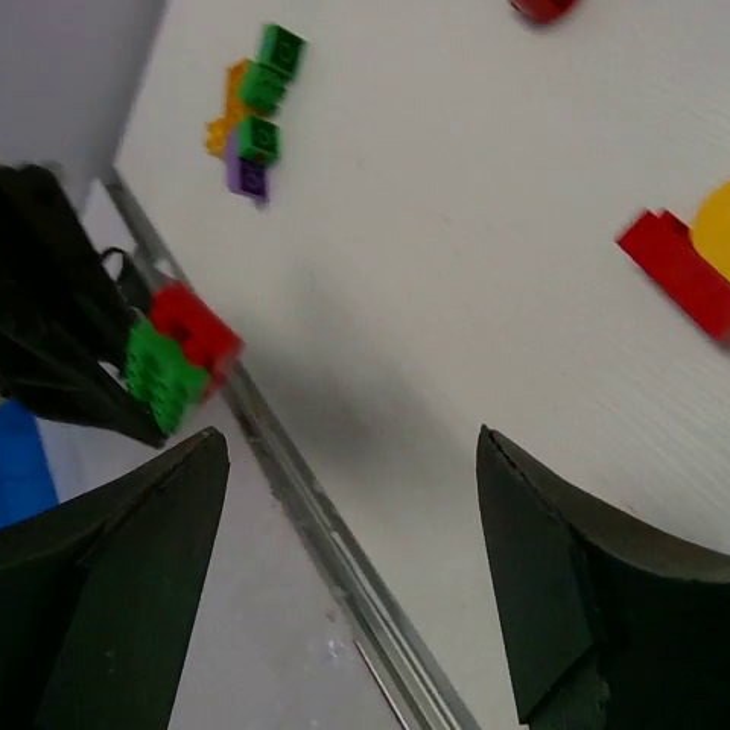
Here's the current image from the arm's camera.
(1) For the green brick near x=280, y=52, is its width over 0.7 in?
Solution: Yes.
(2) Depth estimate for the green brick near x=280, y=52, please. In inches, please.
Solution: Approx. 18.6 in.
